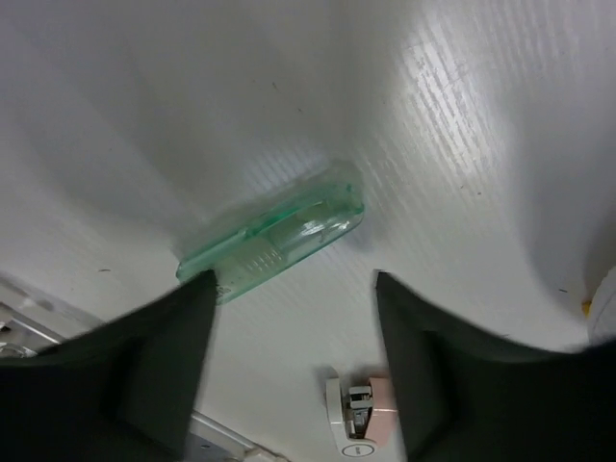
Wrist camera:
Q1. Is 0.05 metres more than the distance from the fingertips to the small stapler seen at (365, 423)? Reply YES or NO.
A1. NO

